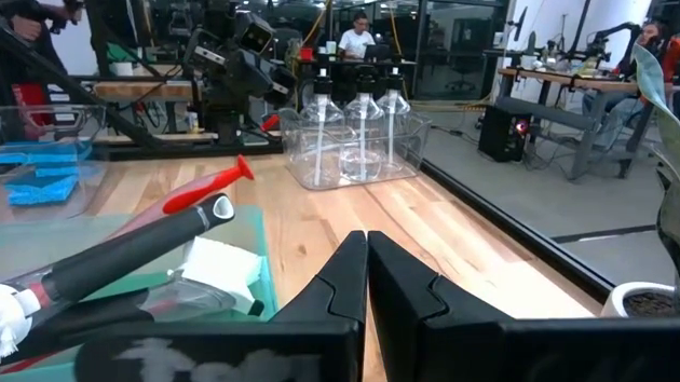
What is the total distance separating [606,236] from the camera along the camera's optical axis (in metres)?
2.227

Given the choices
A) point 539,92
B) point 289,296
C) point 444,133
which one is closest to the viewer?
point 289,296

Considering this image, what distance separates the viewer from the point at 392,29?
4546mm

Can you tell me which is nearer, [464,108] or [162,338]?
[162,338]

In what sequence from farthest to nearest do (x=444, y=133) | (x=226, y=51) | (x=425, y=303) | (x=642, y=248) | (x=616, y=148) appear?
(x=444, y=133) → (x=616, y=148) → (x=642, y=248) → (x=226, y=51) → (x=425, y=303)

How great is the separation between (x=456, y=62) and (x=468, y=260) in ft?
16.348

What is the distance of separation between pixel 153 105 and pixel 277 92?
4.976ft

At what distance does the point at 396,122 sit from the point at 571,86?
3107 millimetres

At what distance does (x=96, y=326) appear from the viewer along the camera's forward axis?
25.6 cm

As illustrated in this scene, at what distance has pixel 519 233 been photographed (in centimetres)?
45.6

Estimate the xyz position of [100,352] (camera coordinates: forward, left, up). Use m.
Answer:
(0.034, 0.024, -0.016)

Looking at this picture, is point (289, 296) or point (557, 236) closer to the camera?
point (289, 296)

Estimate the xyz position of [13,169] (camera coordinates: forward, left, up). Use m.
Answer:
(0.486, 0.458, 0.030)

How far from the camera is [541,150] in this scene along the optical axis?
12.121 feet

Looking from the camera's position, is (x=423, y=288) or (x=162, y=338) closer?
(x=162, y=338)

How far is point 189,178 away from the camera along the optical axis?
23.77 inches

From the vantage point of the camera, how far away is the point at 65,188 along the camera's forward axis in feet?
1.608

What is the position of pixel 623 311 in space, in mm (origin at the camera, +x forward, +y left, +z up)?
(236, -193, -82)

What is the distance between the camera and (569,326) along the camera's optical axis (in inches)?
1.38

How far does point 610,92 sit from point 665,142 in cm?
349.7

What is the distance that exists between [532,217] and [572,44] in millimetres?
2549

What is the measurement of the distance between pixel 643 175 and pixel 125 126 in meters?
4.212

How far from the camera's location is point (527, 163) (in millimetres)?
3476
